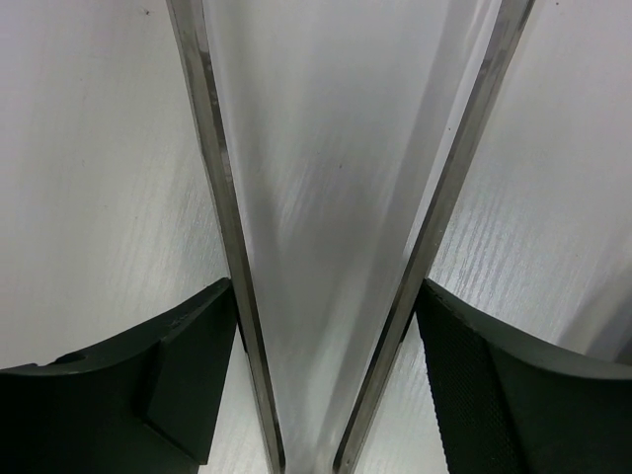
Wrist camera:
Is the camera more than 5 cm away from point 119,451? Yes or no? Yes
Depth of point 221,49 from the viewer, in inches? Around 5.3 in.
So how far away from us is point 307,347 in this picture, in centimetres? About 15.4 cm.
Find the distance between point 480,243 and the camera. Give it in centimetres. Estimated at 14.5 cm.
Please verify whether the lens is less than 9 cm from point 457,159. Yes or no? No
